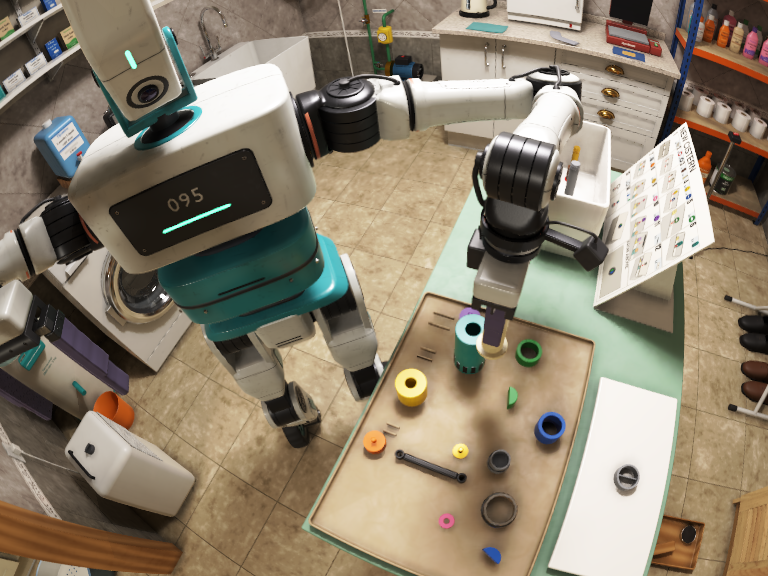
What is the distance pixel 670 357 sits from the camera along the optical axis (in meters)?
0.65

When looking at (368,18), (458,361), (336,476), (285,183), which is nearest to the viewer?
(285,183)

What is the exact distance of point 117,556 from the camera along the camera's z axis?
893 millimetres

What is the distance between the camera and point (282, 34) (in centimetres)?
250.7

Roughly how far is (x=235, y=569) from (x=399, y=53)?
3.21 metres

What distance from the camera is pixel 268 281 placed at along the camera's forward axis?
615 millimetres

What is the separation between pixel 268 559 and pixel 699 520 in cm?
166.0

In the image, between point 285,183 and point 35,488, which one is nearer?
point 285,183

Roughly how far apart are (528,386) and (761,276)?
215.4 cm

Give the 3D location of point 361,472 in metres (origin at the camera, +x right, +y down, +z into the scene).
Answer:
(-0.038, 0.308, 0.618)

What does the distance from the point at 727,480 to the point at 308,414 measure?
1686 mm

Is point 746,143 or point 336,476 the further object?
point 746,143

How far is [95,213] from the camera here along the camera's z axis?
40.9 cm

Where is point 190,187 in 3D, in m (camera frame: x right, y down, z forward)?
(-0.235, -0.122, 0.435)

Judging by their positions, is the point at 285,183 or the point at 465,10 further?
the point at 465,10

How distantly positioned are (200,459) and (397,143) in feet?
7.37

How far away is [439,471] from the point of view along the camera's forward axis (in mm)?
591

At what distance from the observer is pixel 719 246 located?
1.75 metres

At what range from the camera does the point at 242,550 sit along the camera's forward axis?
122.1cm

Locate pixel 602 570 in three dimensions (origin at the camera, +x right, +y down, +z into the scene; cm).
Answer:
(33.8, 43.7, 44.4)

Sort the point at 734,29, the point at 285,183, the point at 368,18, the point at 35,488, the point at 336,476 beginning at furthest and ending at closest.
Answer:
the point at 368,18, the point at 734,29, the point at 35,488, the point at 336,476, the point at 285,183

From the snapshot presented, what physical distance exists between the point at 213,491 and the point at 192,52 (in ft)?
7.67

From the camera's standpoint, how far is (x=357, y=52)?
2721 mm
